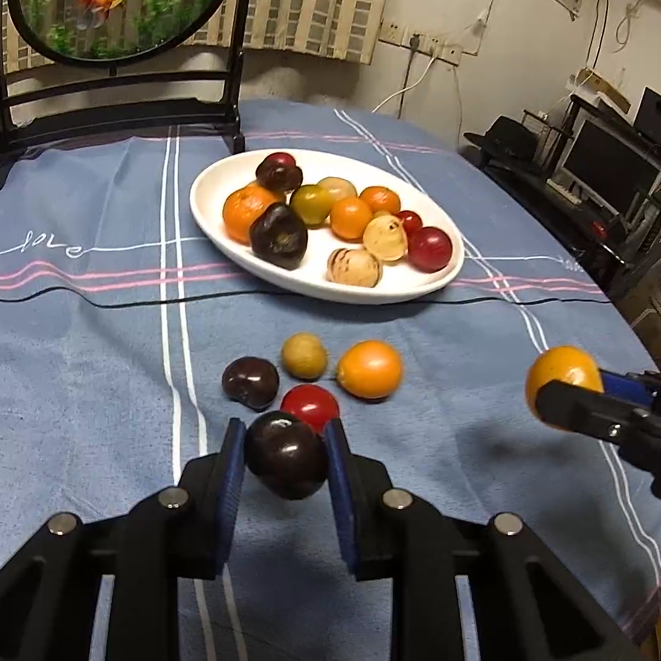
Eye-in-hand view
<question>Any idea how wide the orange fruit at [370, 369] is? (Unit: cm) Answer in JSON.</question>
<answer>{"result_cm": 4.1}</answer>
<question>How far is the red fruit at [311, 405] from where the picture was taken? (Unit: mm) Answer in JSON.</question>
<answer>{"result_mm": 188}</answer>
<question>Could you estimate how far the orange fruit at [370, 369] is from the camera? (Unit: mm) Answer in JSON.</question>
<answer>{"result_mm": 209}</answer>
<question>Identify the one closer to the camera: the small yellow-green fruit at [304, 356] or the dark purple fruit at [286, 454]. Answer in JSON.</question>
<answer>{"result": "dark purple fruit"}</answer>
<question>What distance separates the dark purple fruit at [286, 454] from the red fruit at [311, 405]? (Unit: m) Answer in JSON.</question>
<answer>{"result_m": 0.084}</answer>
